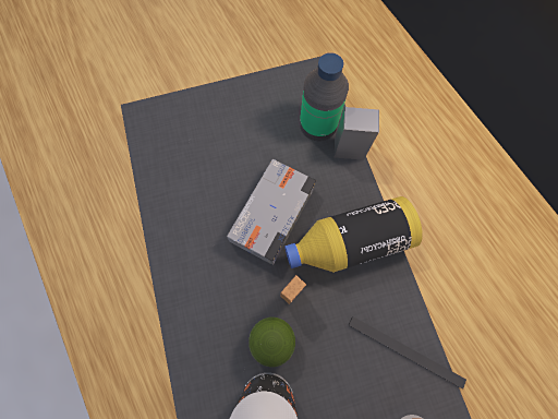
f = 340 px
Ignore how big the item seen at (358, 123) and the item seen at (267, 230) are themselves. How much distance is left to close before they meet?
About 0.060 metres.
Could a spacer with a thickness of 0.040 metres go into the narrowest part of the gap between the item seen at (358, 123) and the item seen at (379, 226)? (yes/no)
Yes.
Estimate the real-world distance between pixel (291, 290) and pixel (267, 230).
About 0.095 metres.
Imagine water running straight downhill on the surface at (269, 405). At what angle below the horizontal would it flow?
About 62 deg.
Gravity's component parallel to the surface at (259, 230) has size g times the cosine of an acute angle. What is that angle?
About 90 deg.
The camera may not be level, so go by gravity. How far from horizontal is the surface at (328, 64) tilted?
About 0 deg.
